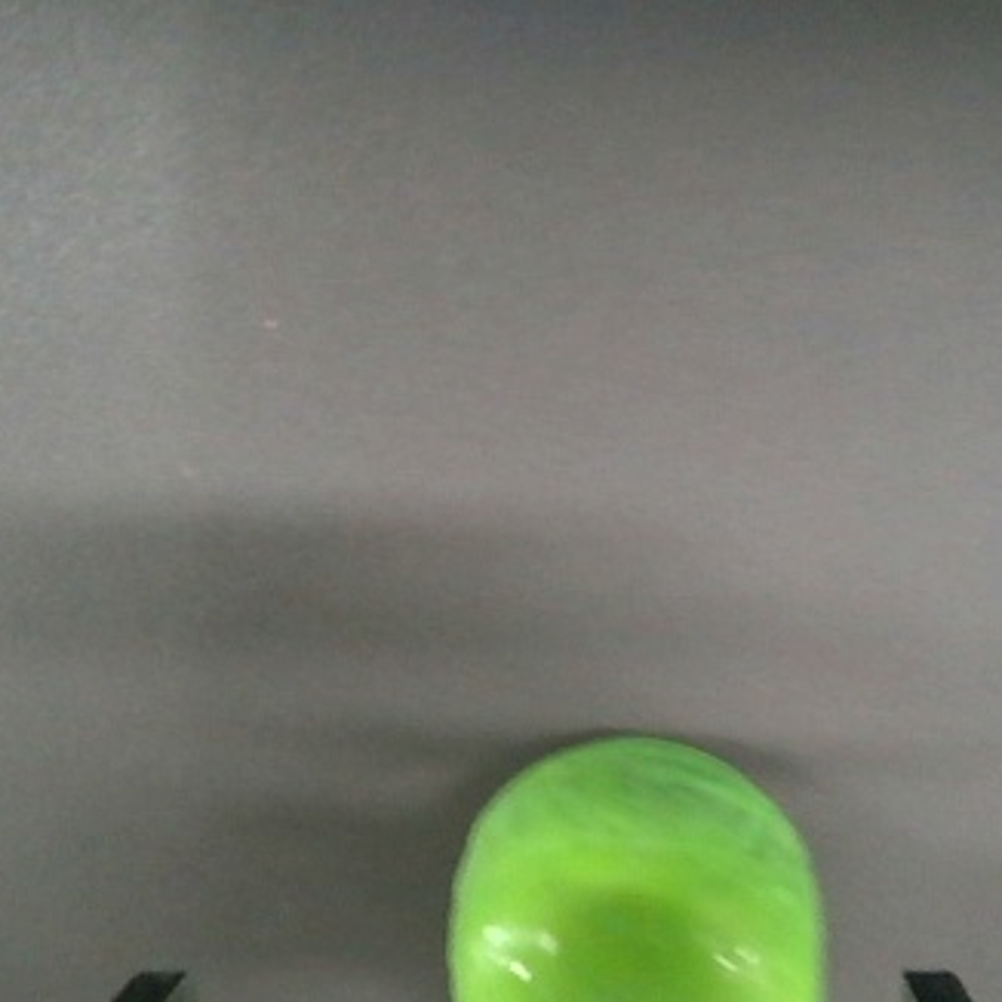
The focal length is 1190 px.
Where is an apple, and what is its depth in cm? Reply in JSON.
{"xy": [637, 954], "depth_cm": 19.3}
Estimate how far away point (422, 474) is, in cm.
24.2
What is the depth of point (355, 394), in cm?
23.9
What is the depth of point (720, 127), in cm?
22.9
